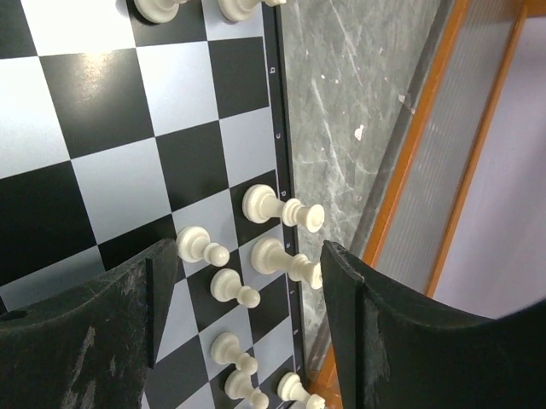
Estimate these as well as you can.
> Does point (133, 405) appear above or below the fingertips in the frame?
below
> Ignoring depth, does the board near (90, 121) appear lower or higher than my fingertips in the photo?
higher
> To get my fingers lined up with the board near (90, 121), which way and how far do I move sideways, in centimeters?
left by 5 cm
